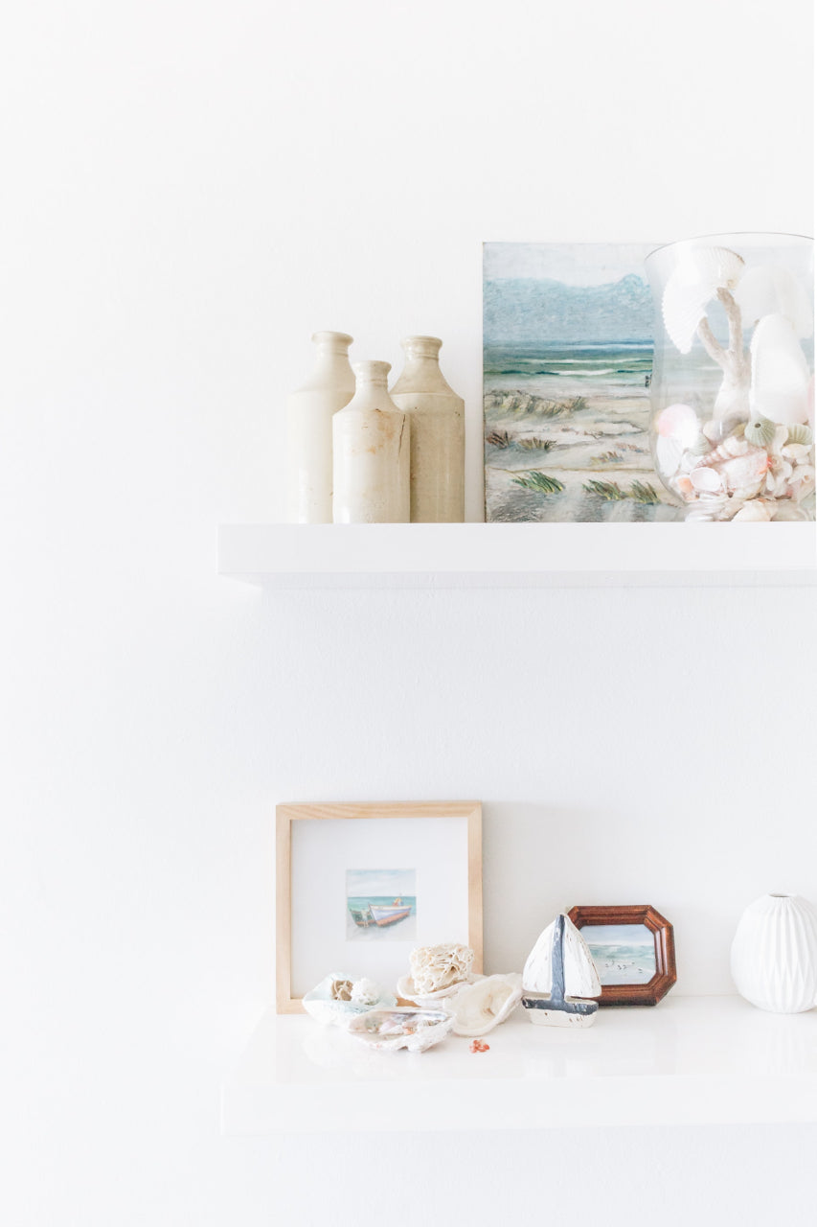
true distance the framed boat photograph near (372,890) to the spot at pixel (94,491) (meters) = 0.5
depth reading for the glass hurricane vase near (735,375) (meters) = 1.5
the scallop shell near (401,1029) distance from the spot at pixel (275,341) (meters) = 0.7
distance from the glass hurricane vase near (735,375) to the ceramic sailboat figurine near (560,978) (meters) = 0.6
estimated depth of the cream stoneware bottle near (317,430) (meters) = 1.6
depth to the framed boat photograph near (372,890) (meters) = 1.7
